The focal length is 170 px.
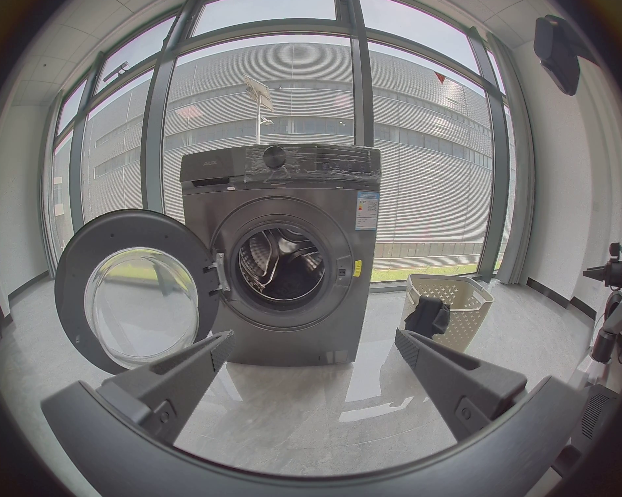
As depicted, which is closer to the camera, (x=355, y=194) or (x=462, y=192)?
(x=355, y=194)

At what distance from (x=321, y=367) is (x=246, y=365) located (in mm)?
331

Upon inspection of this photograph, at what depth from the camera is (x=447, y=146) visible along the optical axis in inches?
38.88

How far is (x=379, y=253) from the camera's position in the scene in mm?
1234

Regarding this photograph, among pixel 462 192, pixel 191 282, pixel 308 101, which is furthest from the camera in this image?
pixel 462 192

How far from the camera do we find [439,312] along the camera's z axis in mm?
495

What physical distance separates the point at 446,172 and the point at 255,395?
5.942 ft

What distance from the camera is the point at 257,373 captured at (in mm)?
613

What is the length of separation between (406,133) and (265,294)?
133.6 centimetres

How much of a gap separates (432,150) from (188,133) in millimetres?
1793

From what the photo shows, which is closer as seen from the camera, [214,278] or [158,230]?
[158,230]

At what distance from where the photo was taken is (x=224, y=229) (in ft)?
1.536

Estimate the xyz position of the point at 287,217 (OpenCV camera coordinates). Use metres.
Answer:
(-0.065, -0.087, 0.470)

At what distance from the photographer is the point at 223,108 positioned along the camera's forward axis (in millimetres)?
881

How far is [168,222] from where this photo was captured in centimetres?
33.6

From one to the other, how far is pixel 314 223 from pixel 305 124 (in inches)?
33.81

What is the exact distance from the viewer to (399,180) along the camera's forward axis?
3.461 ft

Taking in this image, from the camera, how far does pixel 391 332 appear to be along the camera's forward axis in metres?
0.837

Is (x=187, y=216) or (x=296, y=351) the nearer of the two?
(x=187, y=216)

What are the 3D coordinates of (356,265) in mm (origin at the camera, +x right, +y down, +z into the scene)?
(139, 52, 516)

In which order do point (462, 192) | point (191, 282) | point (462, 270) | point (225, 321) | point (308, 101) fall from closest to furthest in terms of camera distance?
point (191, 282) < point (225, 321) < point (308, 101) < point (462, 192) < point (462, 270)

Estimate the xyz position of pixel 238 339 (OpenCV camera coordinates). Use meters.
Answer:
(-0.280, 0.353, 0.586)

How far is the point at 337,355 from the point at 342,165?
702 mm
